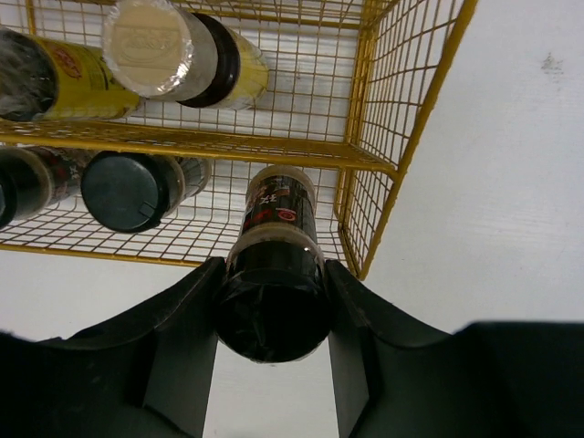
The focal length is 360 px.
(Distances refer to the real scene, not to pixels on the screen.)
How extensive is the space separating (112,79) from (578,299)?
42.8 centimetres

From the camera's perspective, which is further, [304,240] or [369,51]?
[369,51]

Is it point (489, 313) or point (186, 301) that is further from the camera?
point (489, 313)

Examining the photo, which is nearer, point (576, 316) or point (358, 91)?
point (358, 91)

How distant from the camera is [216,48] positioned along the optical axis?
0.443 ft

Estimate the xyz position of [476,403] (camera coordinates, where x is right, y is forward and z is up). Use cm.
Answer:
(1.9, 3.6, -1.8)

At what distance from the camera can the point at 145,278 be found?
1.119ft

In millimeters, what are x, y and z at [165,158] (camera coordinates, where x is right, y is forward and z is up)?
(-62, 181, 34)

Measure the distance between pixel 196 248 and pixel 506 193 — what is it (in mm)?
279

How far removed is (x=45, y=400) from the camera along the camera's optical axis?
0.148 ft

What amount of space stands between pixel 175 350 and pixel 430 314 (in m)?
0.313

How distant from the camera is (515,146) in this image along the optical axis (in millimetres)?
291

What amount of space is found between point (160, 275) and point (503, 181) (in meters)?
0.319

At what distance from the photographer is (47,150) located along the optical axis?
0.693 ft

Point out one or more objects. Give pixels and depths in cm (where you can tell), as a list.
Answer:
- short dark jar [274,228]: 13.0 cm
- yellow bottle [82,87]: 17.5 cm
- pale silver-lidded jar [160,36]: 10.4 cm
- wire divider [182,141]

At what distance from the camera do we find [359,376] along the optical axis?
7.5 centimetres

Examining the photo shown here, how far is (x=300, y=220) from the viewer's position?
14.1 cm

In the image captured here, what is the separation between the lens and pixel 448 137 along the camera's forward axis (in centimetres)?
29.1
